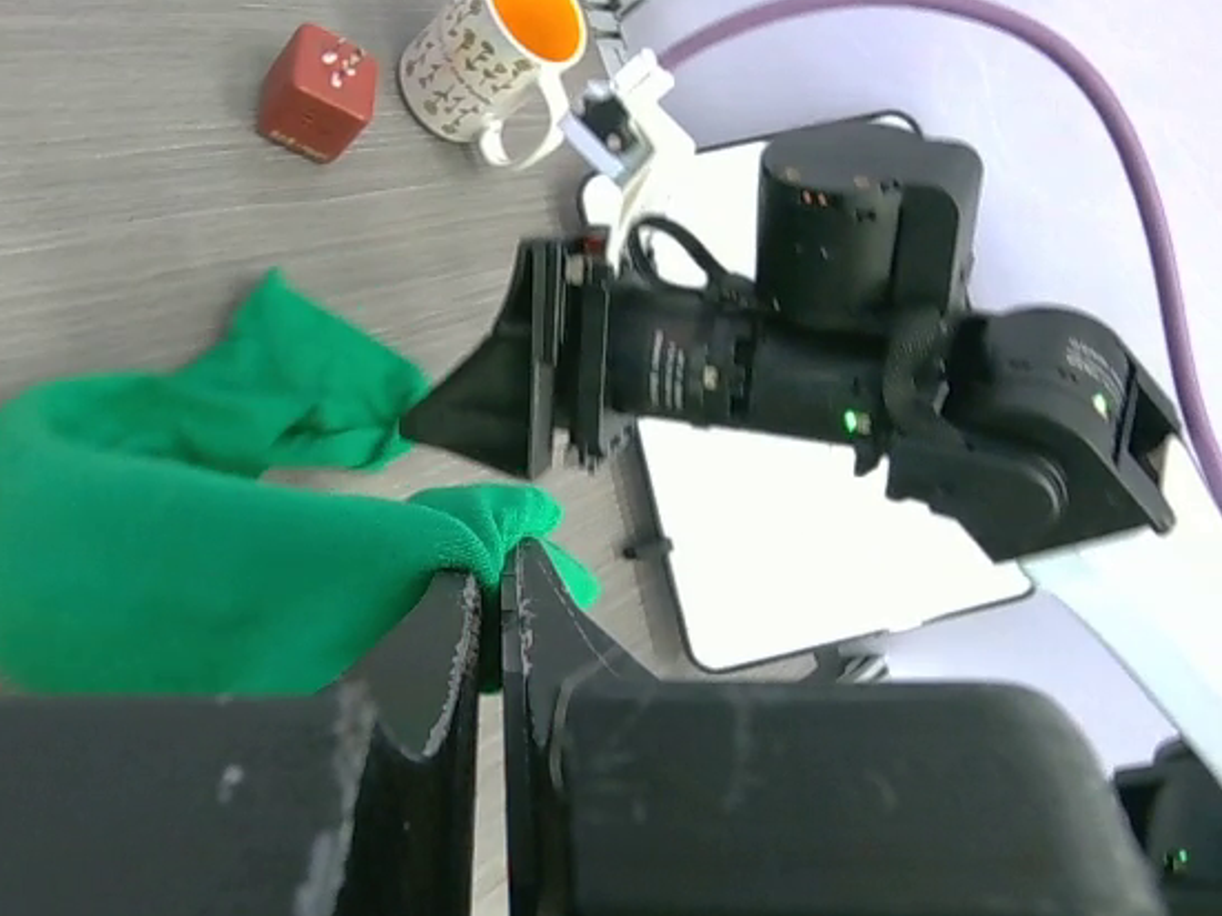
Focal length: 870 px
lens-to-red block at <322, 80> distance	542 mm
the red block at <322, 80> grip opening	68 mm
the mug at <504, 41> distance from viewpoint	571 mm
